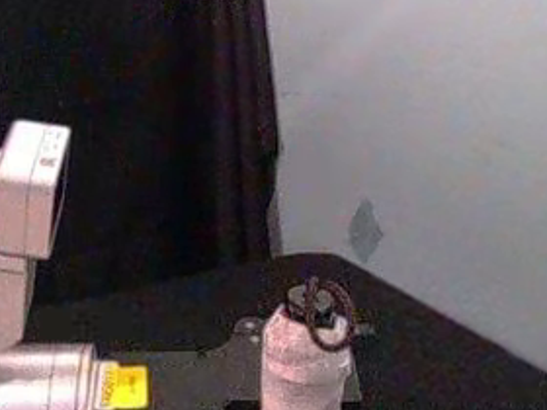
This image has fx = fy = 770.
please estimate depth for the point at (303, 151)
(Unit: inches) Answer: Around 38.1 inches.
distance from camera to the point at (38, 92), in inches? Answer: About 35.7 inches.
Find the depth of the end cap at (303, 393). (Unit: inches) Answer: Maybe 4.6 inches.
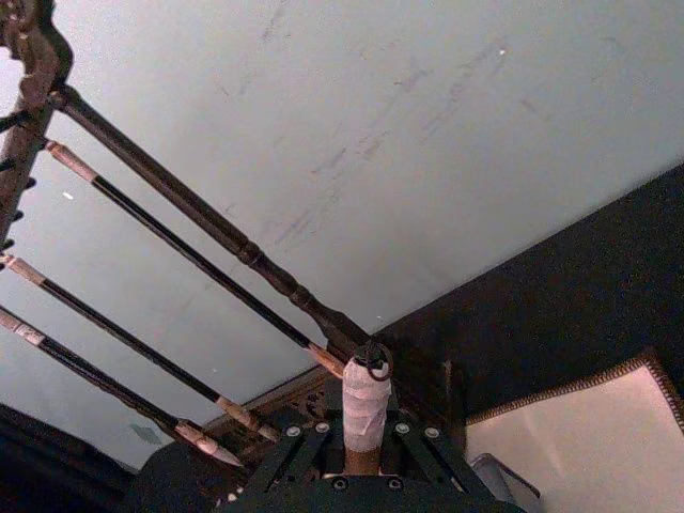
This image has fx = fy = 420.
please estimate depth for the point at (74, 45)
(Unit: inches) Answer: Around 14.0 inches.
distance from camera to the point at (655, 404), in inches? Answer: About 8.6 inches.
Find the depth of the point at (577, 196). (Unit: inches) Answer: Maybe 13.8 inches.
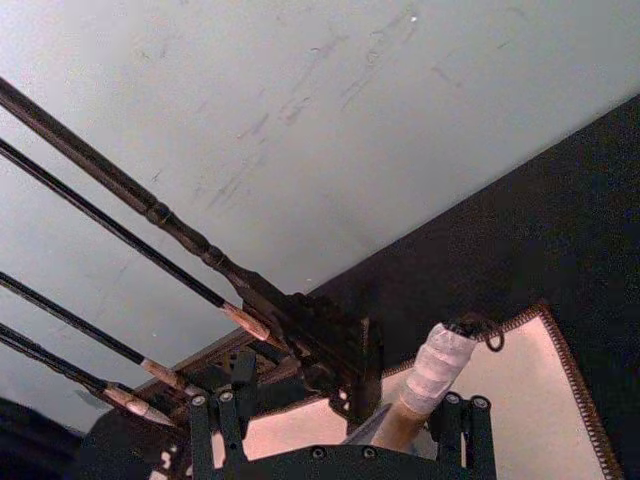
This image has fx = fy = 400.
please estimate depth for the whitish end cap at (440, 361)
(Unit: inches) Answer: Around 5.1 inches.
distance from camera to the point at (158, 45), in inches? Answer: About 12.7 inches.
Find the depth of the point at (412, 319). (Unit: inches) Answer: Maybe 12.7 inches.
